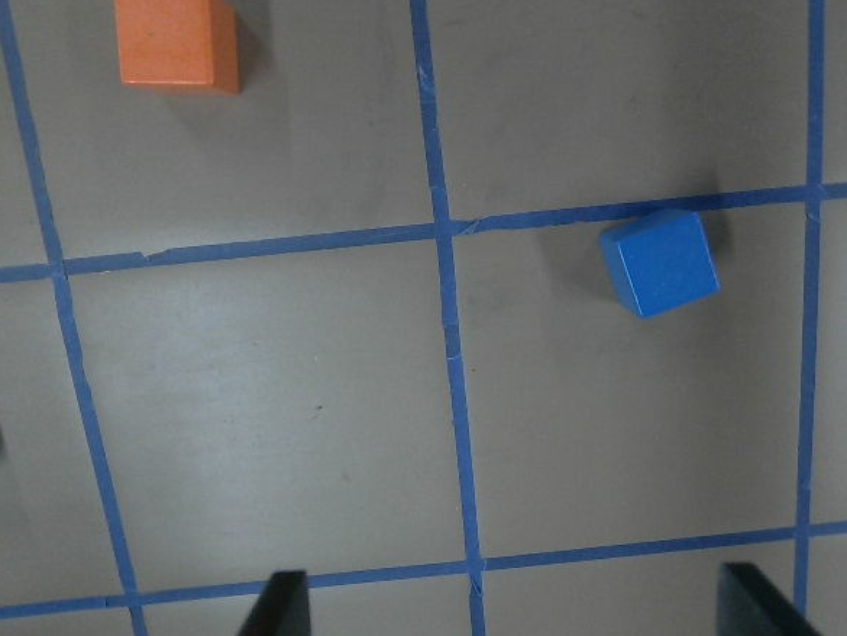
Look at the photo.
What planar move lines the claw up with the blue block, no forward motion?
Answer: The move is 10.0 cm to the right and 8.5 cm up.
How far ahead of your fingertips is the blue block, counting only the way the gripper faces?
Answer: About 23.1 cm along the axis.
